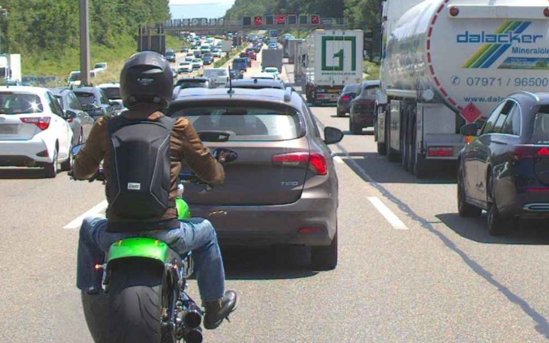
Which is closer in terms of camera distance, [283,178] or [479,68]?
[283,178]

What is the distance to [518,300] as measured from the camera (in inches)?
539

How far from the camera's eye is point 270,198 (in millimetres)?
14822

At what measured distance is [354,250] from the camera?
17692 mm

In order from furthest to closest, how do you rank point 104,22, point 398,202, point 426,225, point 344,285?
point 104,22 > point 398,202 > point 426,225 > point 344,285

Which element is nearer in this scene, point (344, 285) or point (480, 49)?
point (344, 285)

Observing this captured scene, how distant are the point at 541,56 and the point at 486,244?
12.6 metres

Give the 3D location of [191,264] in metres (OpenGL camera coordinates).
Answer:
(-0.42, -0.46, -9.68)

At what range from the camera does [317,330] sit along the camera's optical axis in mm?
11878

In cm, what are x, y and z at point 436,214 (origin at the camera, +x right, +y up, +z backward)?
(191, -51, -2266)

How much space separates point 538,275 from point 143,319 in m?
7.17

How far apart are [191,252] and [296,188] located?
5331 millimetres

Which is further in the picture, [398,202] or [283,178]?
[398,202]

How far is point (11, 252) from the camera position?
1734cm

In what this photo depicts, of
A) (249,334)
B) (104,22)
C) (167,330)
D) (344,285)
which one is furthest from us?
(104,22)

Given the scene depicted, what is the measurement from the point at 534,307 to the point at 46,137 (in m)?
18.7

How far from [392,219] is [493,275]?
640 cm

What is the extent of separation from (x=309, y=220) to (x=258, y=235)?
42 centimetres

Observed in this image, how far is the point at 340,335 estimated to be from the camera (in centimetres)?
1155

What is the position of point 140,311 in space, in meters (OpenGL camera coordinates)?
(-0.61, -0.63, -8.83)

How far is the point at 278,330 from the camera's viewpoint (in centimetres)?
1182

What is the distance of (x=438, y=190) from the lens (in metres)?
28.1

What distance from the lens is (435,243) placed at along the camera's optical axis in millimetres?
18551
